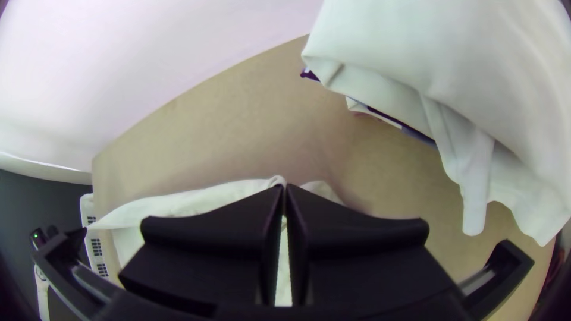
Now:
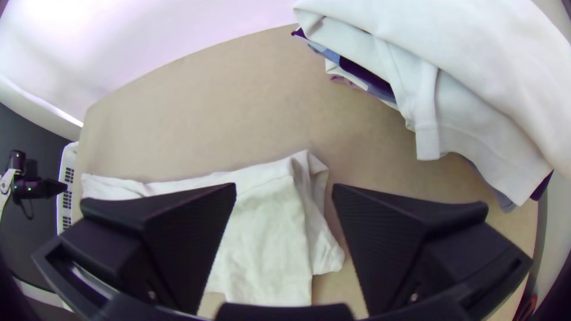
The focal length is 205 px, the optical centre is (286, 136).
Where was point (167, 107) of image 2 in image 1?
[173, 162]
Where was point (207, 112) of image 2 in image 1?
[219, 168]
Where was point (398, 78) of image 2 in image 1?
[448, 140]
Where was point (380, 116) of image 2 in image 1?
[413, 152]
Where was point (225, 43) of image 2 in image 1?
[216, 77]
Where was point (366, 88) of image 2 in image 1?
[398, 127]
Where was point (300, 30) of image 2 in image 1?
[311, 73]
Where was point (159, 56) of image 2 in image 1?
[147, 100]
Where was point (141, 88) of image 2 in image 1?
[139, 139]
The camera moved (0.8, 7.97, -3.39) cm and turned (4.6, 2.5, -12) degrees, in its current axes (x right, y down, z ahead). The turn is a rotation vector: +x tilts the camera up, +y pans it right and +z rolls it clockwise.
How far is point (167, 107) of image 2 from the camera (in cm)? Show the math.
Same point in image 1: (173, 162)
Lens distortion: too large to triangulate
Estimated depth ≈ 32.7 cm
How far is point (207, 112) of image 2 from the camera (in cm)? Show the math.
Same point in image 1: (219, 168)
Lens distortion: small
Corrected for the turn = (219, 168) rotated by (-4.6, -2.5, 12) degrees = (201, 170)
Shift in y = 170 - 112 = 58 px
Pixels from centre = 170 - 136 = 34 px
Depth = (focal length × move down - pixels from centre × move ahead) / shift = (205 × 7.97 - 34 × (-3.39)) / 58 = (1633.85 - (-115.26)) / 58 = 1749.11 / 58 = 30.2 cm
